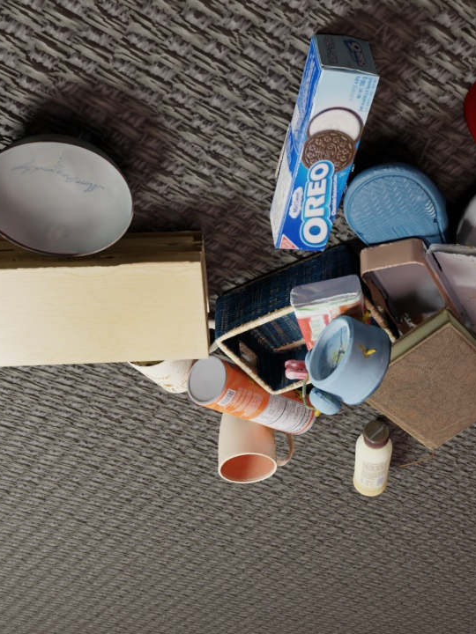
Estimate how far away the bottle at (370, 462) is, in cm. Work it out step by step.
Edges: (376, 418), (368, 496)
True size across the view ≈ 12.3 cm
Size in pixels = √((376 − 368)² + (496 − 418)²) = 78 px
Focal length ≈ 810 px
Distance = focal length × true size ÷ size in pixels = 810 × 12.3 ÷ 78 = 127.7 cm
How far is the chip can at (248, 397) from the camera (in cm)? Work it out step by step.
Edges: (189, 375), (315, 415)
True size across the view ≈ 17.6 cm
Size in pixels = √((315 − 189)² + (415 − 375)²) = 132 px
Distance = focal length × true size ÷ size in pixels = 810 × 17.6 ÷ 132 = 108.0 cm
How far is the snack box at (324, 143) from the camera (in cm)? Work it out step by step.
Edges: (350, 36), (294, 249)
True size across the view ≈ 21.6 cm
Size in pixels = √((350 − 294)² + (249 − 36)²) = 220 px
Distance = focal length × true size ÷ size in pixels = 810 × 21.6 ÷ 220 = 79.5 cm
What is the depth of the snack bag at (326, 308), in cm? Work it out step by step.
Edges: (295, 317), (363, 294)
True size across the view ≈ 8.0 cm
Size in pixels = √((363 − 295)² + (317 − 294)²) = 72 px
Distance = focal length × true size ÷ size in pixels = 810 × 8.0 ÷ 72 = 90.0 cm
